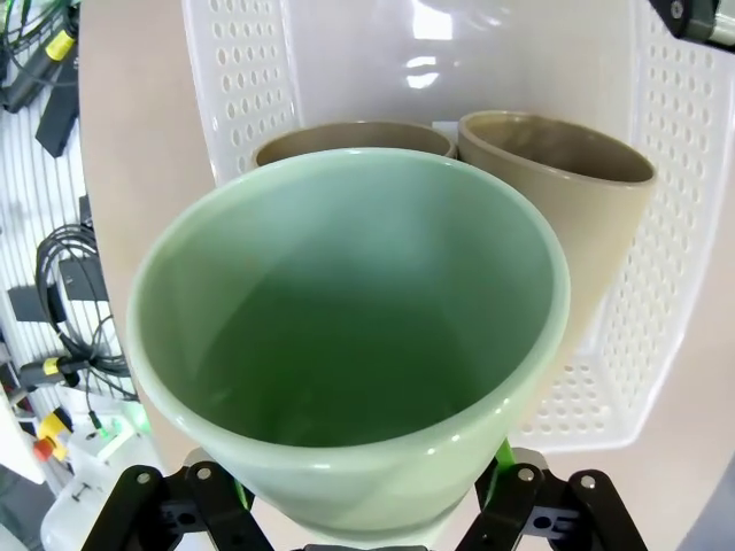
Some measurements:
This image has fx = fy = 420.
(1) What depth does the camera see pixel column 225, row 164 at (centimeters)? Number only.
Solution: 15.8
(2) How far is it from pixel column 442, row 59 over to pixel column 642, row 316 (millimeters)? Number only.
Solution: 184
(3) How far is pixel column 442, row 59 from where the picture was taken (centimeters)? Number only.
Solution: 21.5
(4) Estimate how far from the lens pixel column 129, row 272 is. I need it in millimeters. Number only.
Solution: 304
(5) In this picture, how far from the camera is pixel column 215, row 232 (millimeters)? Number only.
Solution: 103
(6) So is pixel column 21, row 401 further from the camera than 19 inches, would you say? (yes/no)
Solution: Yes
